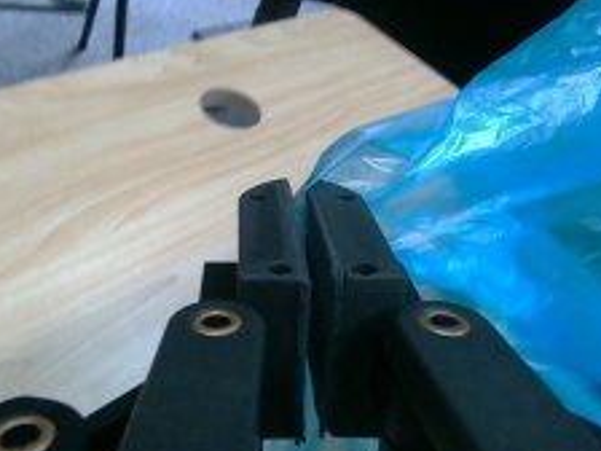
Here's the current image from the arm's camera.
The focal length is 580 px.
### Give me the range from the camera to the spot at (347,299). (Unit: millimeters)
80 mm

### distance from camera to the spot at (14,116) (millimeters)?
366 mm

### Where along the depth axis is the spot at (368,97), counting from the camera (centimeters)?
52.9 cm

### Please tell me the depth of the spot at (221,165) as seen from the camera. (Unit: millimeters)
403 mm

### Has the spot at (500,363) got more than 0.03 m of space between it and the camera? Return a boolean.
true

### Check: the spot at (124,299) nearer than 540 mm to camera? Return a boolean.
true

